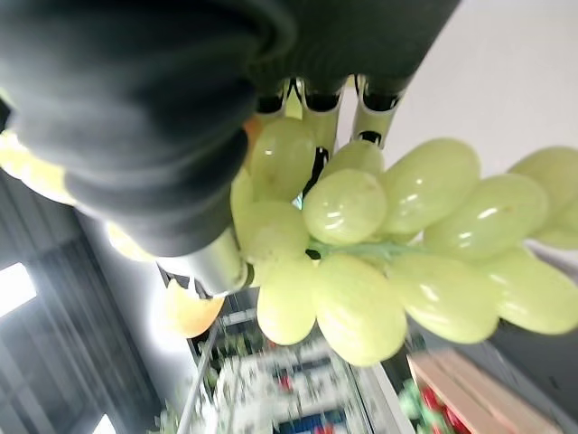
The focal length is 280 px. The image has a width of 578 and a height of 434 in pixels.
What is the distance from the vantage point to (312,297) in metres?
0.106

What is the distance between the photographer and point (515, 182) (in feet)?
0.277

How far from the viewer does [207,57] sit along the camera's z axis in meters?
0.046

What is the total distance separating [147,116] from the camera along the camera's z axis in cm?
4.4

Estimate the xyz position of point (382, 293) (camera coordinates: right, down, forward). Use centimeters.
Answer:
(3.6, 2.1, 9.6)

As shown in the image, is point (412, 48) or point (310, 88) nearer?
point (412, 48)

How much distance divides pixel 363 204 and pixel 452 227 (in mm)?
32

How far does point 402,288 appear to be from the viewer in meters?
0.100

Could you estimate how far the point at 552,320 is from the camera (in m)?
0.088

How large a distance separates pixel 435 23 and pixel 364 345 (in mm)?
88

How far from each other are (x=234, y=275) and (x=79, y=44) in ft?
0.220

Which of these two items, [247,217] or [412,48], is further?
[247,217]

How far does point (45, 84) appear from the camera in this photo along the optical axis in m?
0.040

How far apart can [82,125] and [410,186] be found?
0.286ft

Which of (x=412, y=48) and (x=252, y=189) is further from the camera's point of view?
(x=252, y=189)

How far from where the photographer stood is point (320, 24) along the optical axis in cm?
5.6

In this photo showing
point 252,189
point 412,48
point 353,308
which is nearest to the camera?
point 412,48

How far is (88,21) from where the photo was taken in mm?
37

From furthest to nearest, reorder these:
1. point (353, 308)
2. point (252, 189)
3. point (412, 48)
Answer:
1. point (252, 189)
2. point (353, 308)
3. point (412, 48)

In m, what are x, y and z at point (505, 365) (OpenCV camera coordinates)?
(0.518, 0.302, 0.640)

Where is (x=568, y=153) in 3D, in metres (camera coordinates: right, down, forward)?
(0.090, -0.024, 0.086)

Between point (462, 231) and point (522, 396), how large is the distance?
773mm
